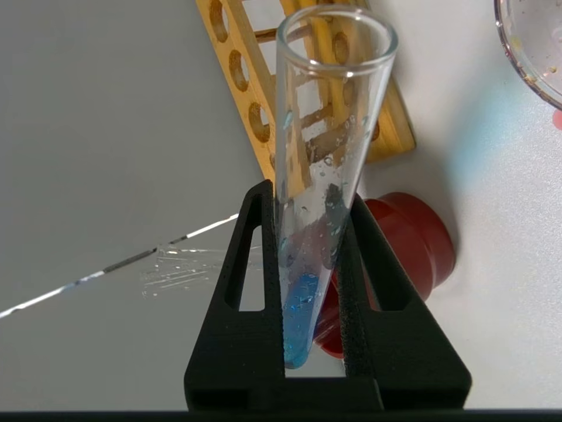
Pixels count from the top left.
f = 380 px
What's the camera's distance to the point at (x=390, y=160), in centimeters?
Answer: around 25.6 cm
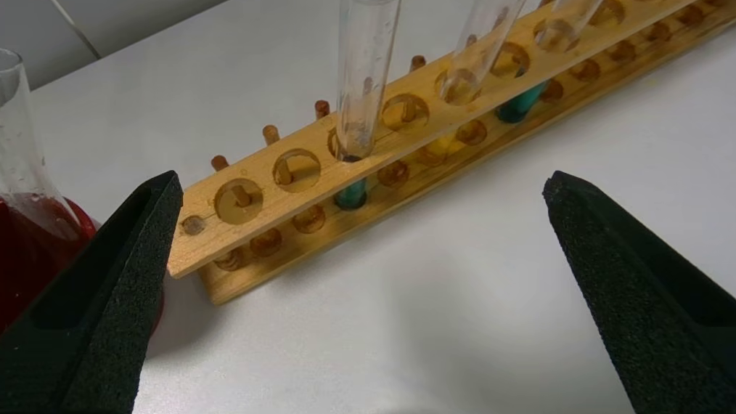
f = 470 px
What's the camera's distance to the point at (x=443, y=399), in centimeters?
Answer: around 26.4 cm
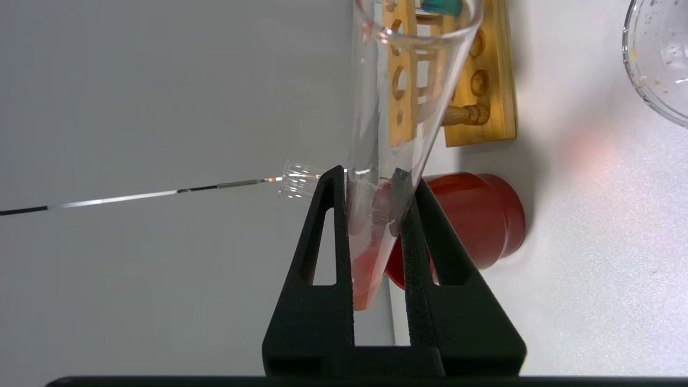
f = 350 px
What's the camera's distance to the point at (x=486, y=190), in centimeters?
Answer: around 24.8 cm
